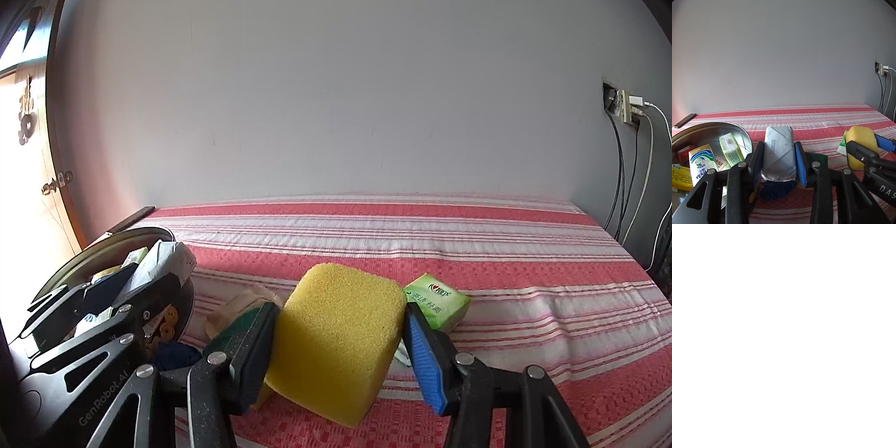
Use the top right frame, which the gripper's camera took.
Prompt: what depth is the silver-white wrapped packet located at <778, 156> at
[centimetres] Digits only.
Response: 9.6

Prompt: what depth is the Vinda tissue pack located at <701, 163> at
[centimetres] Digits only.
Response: 11.4

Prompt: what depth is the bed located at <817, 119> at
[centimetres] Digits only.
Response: 36.5

